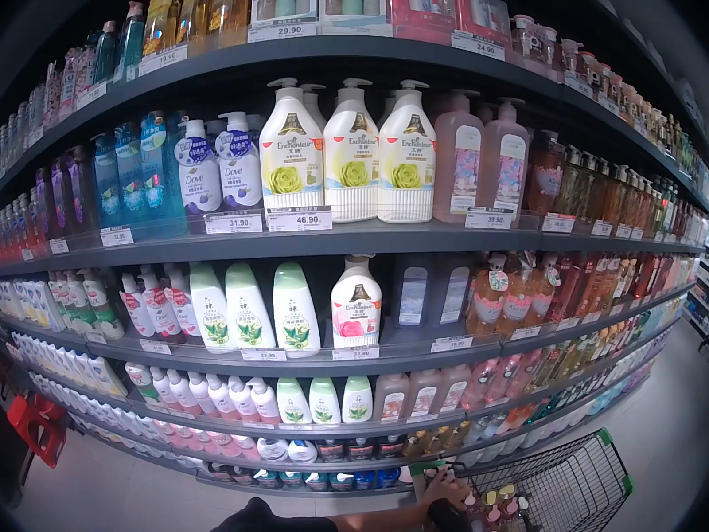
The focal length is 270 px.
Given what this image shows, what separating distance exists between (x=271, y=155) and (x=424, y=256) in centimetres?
38.0

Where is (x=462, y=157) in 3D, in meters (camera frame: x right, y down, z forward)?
(0.186, -0.187, 0.414)

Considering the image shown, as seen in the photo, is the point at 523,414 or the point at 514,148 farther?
the point at 523,414

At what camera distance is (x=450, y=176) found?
42.9cm

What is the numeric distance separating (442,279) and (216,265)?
484mm

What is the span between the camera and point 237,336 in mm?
541

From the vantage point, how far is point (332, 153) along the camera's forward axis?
39.7 cm

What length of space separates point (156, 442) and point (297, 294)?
1.135 metres

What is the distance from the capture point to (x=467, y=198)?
451 millimetres

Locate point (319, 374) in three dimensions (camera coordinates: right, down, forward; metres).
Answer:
(-0.086, 0.271, 0.643)

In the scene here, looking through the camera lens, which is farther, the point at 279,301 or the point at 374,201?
the point at 279,301

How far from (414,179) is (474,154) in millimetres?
125

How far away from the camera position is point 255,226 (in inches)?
16.18

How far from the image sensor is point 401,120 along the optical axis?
1.252 ft

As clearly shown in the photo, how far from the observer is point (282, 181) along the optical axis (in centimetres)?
39.1

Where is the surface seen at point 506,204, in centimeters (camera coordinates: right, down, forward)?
(28.2, -11.4, 43.8)

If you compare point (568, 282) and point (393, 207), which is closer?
point (393, 207)

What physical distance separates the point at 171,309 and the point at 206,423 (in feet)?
1.559

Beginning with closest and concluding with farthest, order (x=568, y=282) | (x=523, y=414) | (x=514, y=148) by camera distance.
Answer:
(x=514, y=148) < (x=568, y=282) < (x=523, y=414)

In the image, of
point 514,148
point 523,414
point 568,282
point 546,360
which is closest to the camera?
point 514,148

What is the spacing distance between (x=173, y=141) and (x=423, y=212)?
465mm

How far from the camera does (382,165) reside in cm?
42.3

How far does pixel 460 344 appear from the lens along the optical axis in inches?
22.78
